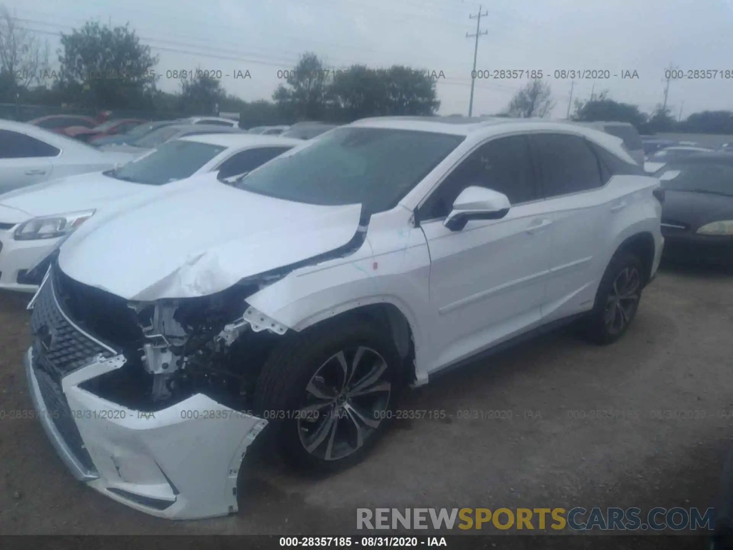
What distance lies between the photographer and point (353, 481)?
3146mm

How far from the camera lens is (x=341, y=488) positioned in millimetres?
3088

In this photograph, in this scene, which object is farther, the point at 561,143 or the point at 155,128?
the point at 155,128

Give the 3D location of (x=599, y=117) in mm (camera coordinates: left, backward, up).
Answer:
(-11174, -29000, 7532)

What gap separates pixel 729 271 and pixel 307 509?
22.9 ft

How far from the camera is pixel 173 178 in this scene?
6055 millimetres

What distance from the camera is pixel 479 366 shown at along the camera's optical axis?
4.59m

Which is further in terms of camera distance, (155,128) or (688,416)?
(155,128)

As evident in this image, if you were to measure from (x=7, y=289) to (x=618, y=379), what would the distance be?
15.7 ft

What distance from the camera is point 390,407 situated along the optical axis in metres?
3.35

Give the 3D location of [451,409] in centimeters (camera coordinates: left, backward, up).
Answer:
(-55, -394, -87)

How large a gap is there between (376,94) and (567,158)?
68.3 ft

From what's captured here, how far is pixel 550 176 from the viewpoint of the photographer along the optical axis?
4.23 meters

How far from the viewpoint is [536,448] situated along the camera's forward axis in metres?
3.56

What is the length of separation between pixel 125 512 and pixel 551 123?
374 cm

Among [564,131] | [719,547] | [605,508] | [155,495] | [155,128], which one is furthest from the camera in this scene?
[155,128]

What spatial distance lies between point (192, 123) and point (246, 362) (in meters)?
17.8

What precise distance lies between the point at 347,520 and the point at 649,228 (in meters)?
3.55

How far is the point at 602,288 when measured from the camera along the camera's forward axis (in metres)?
4.70

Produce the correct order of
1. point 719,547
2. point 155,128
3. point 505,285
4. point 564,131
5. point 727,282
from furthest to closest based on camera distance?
point 155,128
point 727,282
point 564,131
point 505,285
point 719,547

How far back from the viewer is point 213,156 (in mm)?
6277

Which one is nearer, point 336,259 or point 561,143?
point 336,259

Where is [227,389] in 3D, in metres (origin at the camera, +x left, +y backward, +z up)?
(0.64, -2.80, -0.53)
